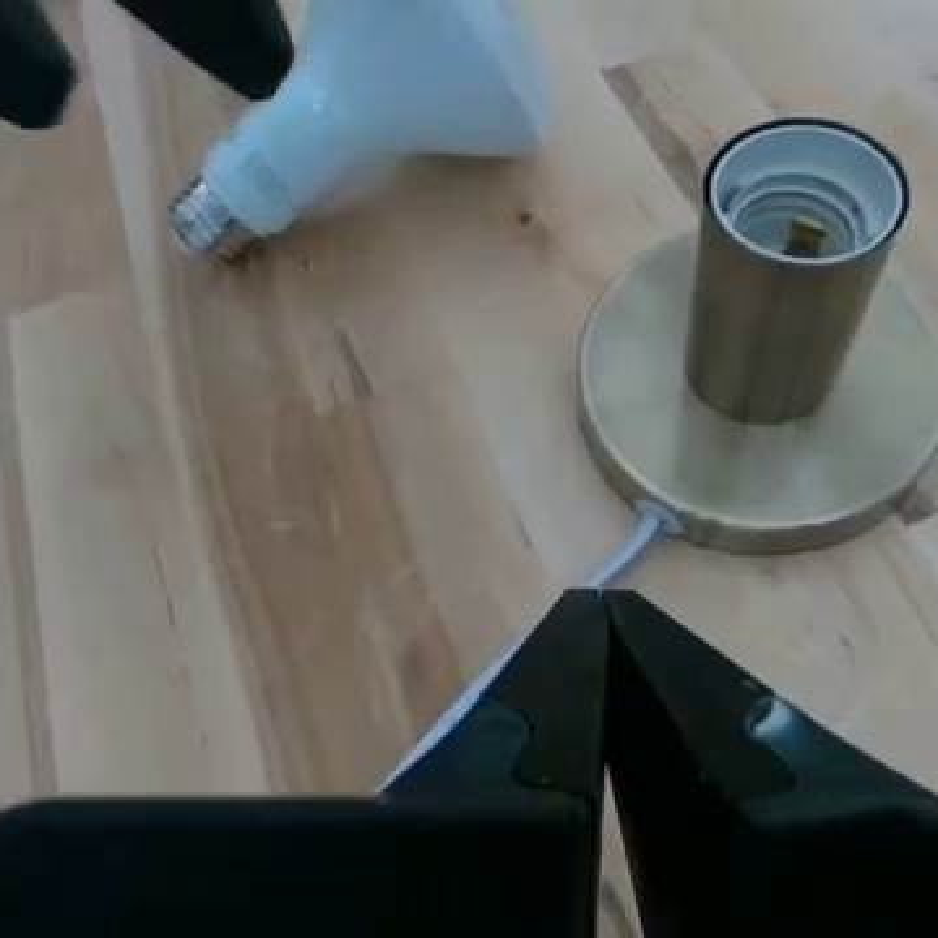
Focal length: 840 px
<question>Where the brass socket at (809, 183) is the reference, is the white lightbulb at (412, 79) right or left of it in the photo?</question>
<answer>Left.</answer>
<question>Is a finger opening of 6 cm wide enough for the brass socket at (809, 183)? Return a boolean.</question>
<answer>True</answer>
